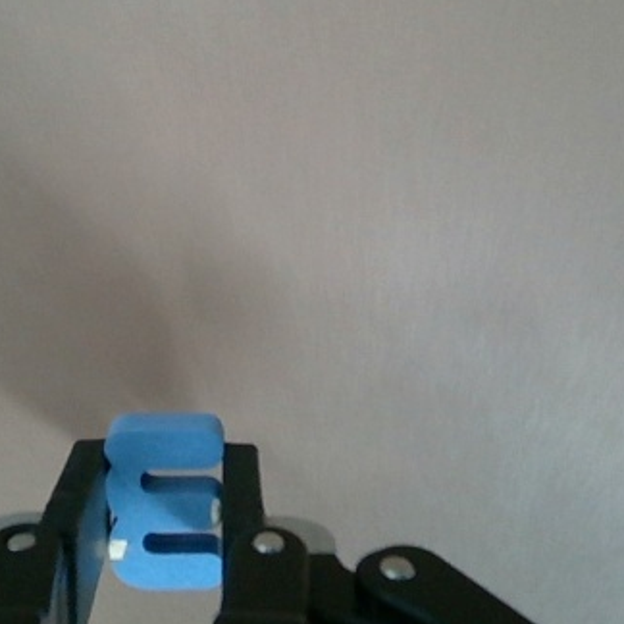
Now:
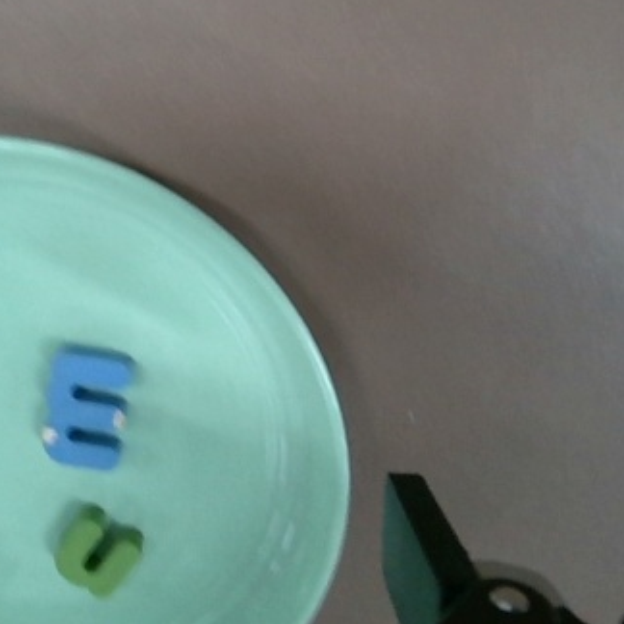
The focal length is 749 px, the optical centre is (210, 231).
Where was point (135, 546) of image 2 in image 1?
out of view
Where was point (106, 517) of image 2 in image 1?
out of view
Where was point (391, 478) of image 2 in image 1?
on the gripper
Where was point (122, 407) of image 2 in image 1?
out of view
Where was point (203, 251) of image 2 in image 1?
out of view
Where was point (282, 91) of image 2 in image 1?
out of view
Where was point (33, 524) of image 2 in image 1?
out of view
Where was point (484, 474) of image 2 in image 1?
out of view
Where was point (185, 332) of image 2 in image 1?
out of view
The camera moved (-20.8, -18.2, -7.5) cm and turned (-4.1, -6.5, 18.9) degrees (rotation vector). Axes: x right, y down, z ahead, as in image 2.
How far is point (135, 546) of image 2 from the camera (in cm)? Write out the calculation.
Match in image 1: out of view, so can't triangulate
Depth by eye ≈ 23.6 cm
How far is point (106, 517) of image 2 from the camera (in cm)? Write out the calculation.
Match in image 1: out of view, so can't triangulate
Depth by eye ≈ 24.0 cm
